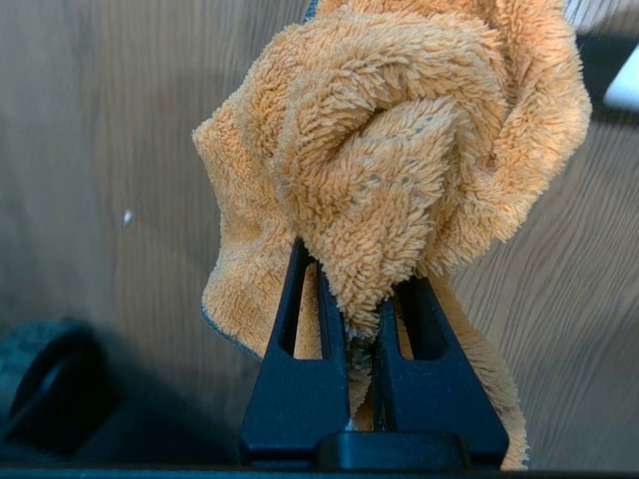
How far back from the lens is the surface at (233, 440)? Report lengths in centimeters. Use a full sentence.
Seen from the camera, the surface at (233, 440) lies at a depth of 54 centimeters.

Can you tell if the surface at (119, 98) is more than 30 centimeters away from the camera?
yep

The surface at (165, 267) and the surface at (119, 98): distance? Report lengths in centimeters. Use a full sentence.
As the crow flies, the surface at (165, 267) to the surface at (119, 98) is 17 centimeters.

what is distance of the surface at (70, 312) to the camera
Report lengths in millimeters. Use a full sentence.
The range from the camera to the surface at (70, 312) is 480 millimeters.

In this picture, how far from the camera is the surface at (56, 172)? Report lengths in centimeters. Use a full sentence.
The camera is separated from the surface at (56, 172) by 40 centimeters.

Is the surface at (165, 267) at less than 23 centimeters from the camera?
nope

